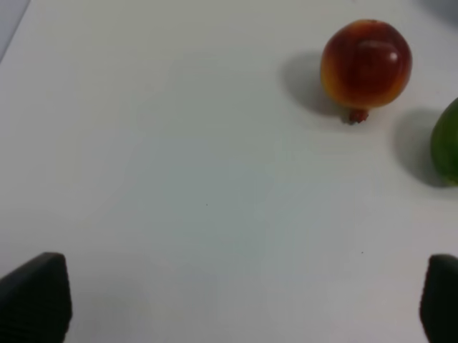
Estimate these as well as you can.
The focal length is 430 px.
What lateral correction lines the TCP up with the green fruit? Reply in plain English.
Answer: I need to move sideways to line up with the green fruit, and the move is 0.173 m to the right.
Compute the distance along the gripper's forward axis from the finger tips to the green fruit. Reply in plain English.
Answer: Ignoring sideways offset, the green fruit is ahead of the fingertips along the gripper's pointing direction by 0.240 m.
